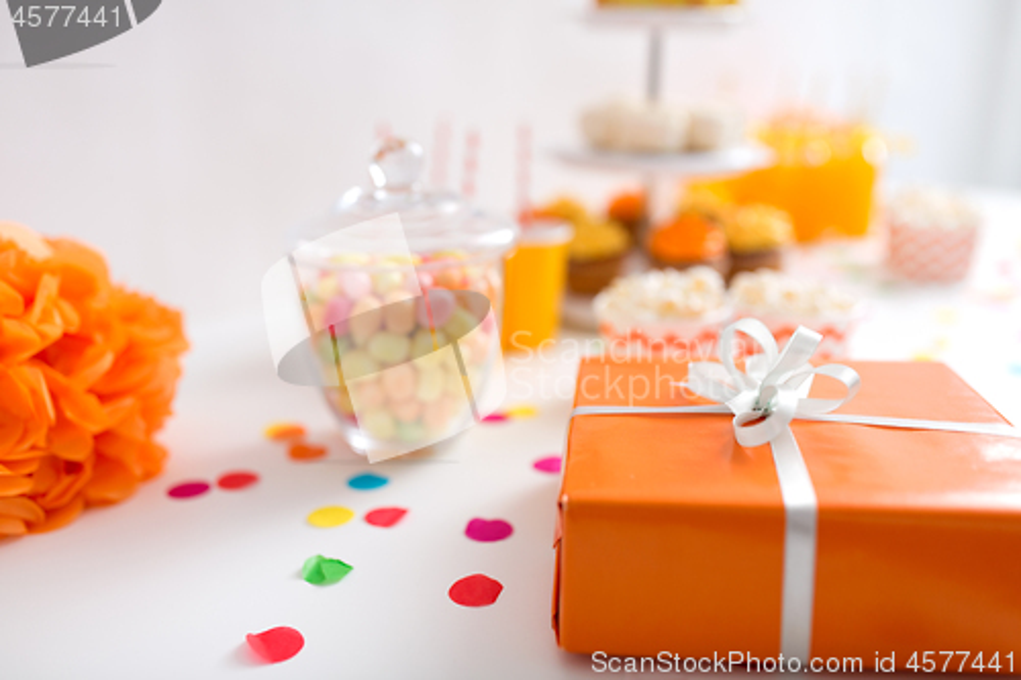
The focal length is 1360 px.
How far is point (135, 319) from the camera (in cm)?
83.3
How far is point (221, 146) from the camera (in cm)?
106.7
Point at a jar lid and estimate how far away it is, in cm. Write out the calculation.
Position in the image: (413, 209)
Opposite edges: (344, 192), (517, 233)
Size in the image = sqrt((517 - 344)^2 + (233 - 192)^2) = 178 px
Physical size ≈ 11.0 cm
Distance = focal length * physical size / size in the image = 1360 * 11.0 / 178 = 84.0 cm
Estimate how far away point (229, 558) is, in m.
0.77
